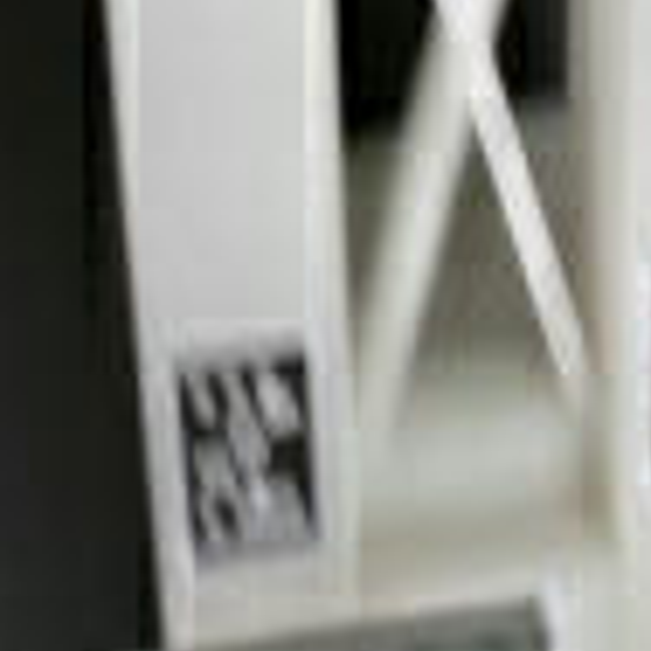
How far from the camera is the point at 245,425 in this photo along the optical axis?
6.38 inches

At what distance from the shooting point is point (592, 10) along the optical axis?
164 mm

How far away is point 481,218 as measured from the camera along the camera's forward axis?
19.1 centimetres

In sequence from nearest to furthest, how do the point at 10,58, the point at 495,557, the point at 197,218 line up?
the point at 197,218, the point at 495,557, the point at 10,58

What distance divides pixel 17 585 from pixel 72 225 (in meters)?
0.062

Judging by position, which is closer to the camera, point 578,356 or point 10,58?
point 578,356

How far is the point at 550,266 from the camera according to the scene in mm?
168

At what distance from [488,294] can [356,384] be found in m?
0.029

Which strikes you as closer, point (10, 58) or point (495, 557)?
point (495, 557)

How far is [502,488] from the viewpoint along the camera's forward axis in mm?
178

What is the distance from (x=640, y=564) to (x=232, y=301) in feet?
0.223

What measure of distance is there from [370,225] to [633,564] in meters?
0.050

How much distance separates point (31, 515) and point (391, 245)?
14.8 centimetres

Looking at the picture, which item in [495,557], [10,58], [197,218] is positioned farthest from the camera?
[10,58]

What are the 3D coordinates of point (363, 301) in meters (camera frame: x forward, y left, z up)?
(0.171, -0.006, 0.002)

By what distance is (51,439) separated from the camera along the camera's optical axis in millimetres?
277

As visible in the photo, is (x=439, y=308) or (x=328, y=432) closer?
(x=328, y=432)

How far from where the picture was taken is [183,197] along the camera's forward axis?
0.498ft

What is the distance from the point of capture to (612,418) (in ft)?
0.555

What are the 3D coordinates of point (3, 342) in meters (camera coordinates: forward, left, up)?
(0.268, 0.080, -0.003)

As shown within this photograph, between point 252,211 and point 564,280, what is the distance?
0.051 metres

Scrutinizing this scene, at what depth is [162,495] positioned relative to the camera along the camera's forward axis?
0.165 m

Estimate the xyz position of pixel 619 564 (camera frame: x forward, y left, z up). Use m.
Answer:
(0.174, -0.045, -0.021)
